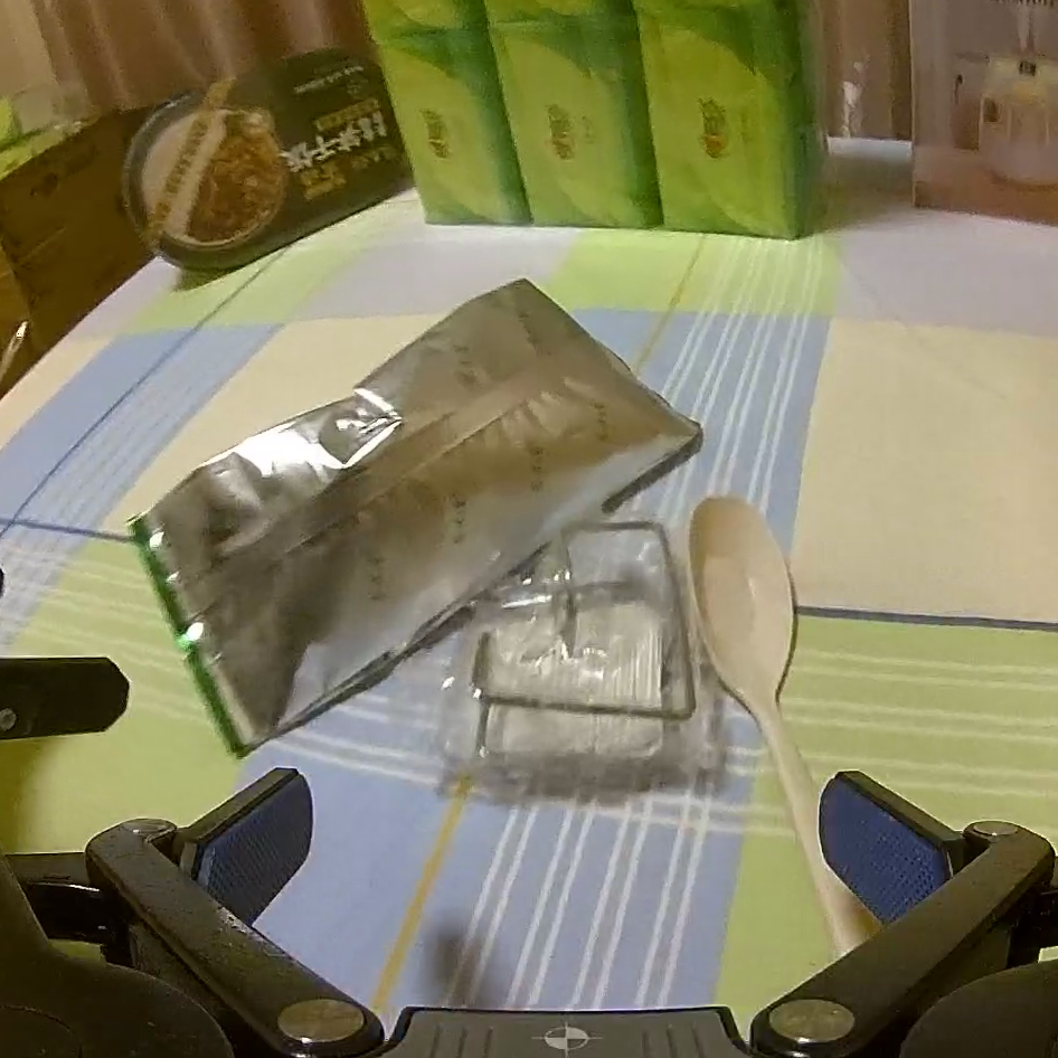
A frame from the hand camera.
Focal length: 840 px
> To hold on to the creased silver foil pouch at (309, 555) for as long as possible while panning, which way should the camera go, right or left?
Left.
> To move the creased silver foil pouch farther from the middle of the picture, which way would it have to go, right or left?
Left.
